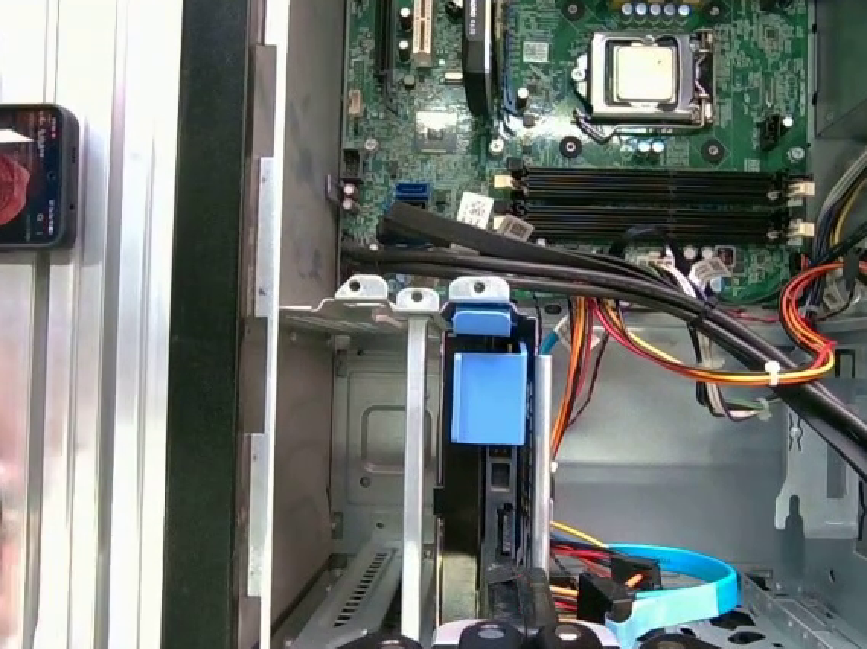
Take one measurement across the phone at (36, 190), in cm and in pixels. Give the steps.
Real size ≈ 7.8 cm
Opposite edges: (36, 104), (36, 247)
Size in the image = 247 - 104 = 143 px
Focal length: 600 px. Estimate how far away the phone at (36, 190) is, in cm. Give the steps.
Distance = focal length * real size / size in the image = 600 * 7.8 / 143 = 32.7 cm
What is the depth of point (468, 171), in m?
0.315
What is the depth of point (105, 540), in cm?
33.2
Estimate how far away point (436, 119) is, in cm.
31.5
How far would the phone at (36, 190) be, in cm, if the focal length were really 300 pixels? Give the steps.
Distance = focal length * real size / size in the image = 300 * 7.8 / 143 = 16.4 cm
